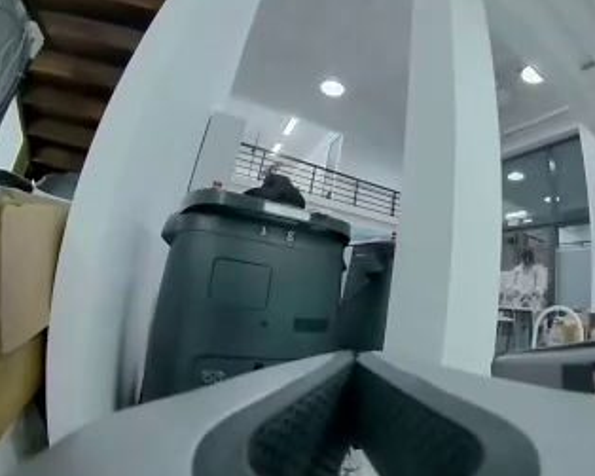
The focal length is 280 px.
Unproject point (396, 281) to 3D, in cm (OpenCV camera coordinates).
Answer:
(28.7, 13.2, 79.6)

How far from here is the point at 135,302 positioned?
3.367ft

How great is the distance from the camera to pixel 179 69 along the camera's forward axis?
799 mm

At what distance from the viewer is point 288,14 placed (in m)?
4.006

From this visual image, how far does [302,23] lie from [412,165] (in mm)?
4778

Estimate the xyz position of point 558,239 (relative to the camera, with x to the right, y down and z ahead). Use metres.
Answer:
(5.130, 0.125, 4.240)

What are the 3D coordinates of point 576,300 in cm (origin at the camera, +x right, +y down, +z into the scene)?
(499.8, 127.5, 365.5)

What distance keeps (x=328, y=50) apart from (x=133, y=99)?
5.120m

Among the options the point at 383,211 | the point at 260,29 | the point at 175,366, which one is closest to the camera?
the point at 175,366

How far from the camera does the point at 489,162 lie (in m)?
0.676

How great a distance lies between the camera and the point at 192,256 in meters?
0.757

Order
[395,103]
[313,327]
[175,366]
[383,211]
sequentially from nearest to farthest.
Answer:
[175,366] → [313,327] → [395,103] → [383,211]

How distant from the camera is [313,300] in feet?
2.743

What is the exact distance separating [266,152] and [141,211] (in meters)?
5.764

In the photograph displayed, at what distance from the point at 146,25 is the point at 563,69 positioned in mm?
2649

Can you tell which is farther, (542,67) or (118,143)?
(542,67)

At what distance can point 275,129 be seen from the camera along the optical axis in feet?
21.268

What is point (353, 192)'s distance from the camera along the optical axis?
696.0cm

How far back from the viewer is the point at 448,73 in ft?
2.297

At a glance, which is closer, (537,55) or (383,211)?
(537,55)

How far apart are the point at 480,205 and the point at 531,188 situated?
6.267 meters

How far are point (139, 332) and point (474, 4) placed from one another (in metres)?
1.918
